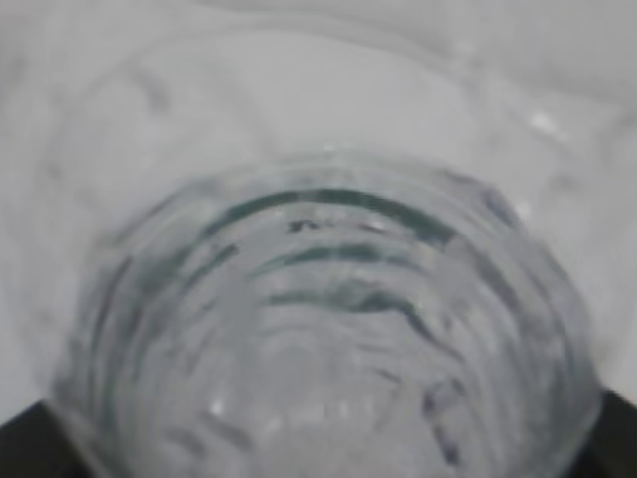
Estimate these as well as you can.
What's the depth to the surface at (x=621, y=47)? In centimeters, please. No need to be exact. around 38 centimeters
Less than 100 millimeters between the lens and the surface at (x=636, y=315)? no
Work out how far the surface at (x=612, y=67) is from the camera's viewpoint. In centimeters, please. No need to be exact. around 39 centimeters
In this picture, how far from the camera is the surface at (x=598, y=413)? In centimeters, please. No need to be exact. around 8 centimeters
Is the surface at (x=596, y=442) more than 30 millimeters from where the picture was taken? yes
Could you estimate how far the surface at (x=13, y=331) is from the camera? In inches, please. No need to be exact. around 10 inches
